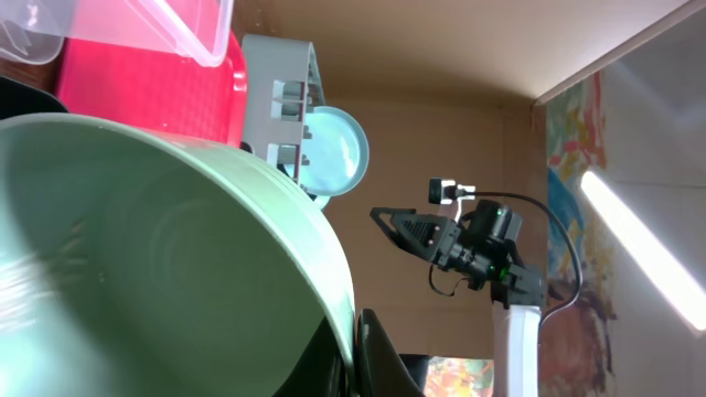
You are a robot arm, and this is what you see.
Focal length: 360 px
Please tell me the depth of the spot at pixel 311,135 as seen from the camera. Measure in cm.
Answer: 71.8
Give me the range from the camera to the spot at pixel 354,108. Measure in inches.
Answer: 41.2
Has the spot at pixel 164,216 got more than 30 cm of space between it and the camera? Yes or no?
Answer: No
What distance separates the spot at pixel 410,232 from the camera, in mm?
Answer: 489
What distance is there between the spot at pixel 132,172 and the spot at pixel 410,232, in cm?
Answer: 40.7
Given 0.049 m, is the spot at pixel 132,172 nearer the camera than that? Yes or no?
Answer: No
